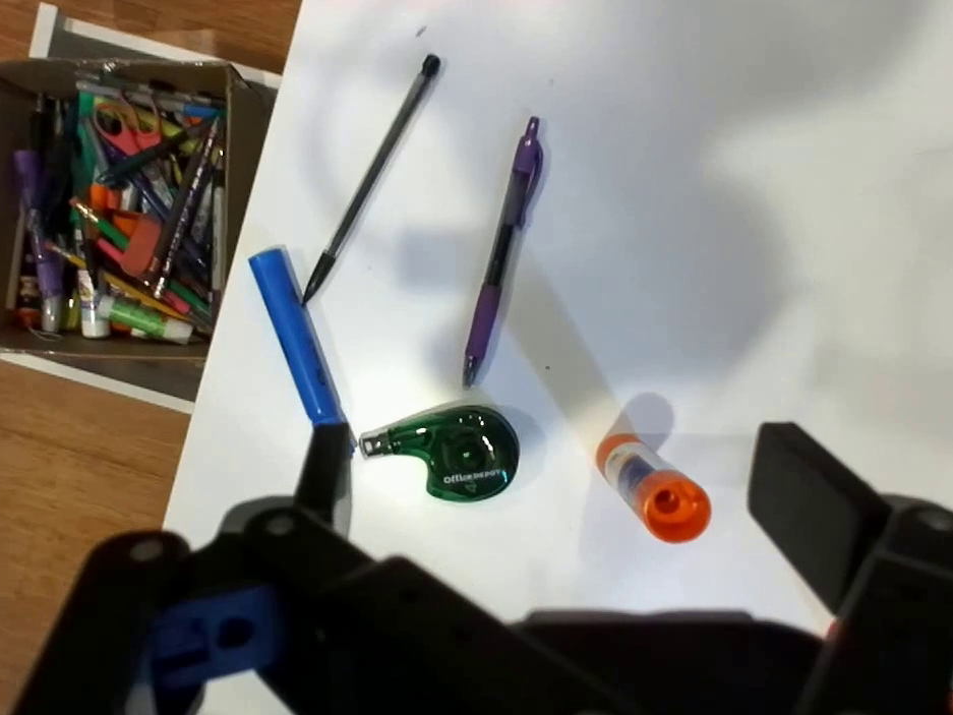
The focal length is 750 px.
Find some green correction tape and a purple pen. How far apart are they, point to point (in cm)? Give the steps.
Green correction tape: pixel (459, 438), depth ≈ 39.3 cm
Purple pen: pixel (526, 169), depth ≈ 39.2 cm
Offset across the image ≈ 14.6 cm
Depth offset = 39.3 - 39.2 = 0.1 cm
Distance = sqrt(offset across the image^2 + depth offset^2) = sqrt(14.6^2 + 0.1^2) = 14.6 cm
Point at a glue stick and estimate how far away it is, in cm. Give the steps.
Pixel: (666, 499)
Edges: (631, 507), (672, 466)
Size in pixels = sqrt((672 - 631)^2 + (507 - 466)^2) = 58 px
True size ≈ 2.7 cm
Depth = focal length * true size / size in pixels = 750 * 2.7 / 58 = 34.9 cm
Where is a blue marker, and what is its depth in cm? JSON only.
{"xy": [269, 262], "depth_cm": 39.3}
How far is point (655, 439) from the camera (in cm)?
40.5
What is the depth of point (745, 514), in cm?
40.5
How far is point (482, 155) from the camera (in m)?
0.40
